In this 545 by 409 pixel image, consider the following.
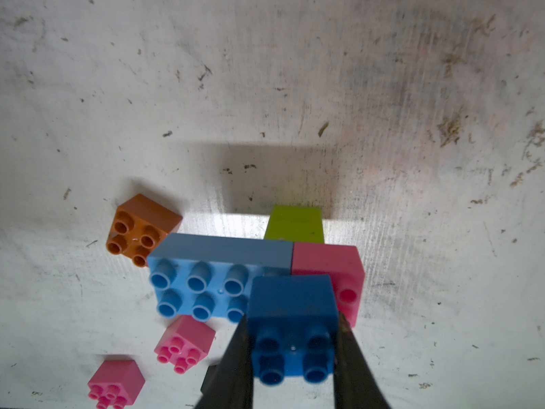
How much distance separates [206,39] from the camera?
0.398ft

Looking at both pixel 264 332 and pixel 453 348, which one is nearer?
pixel 264 332

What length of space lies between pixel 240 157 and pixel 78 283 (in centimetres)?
16.5

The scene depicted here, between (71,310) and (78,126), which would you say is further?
(71,310)

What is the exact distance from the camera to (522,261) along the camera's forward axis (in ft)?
0.486

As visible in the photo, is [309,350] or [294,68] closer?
[309,350]

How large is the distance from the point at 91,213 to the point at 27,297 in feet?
0.337

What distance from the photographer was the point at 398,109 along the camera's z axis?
12.2 cm

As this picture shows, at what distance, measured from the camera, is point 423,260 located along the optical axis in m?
0.156

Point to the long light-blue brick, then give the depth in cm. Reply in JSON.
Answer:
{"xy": [201, 283], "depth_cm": 10.7}

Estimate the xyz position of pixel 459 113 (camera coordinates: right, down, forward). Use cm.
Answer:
(10.6, -4.8, 11.9)

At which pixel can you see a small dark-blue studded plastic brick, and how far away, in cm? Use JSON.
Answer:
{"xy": [291, 312], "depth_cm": 7.9}

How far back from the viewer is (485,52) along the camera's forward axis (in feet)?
0.352

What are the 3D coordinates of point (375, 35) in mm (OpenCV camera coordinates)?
(53, -81, 111)

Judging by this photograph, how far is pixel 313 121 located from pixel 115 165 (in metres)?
0.127

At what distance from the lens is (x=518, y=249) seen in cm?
14.5

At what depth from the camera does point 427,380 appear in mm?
204

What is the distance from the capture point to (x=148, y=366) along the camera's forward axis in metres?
0.229

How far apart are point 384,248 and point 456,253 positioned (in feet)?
0.171
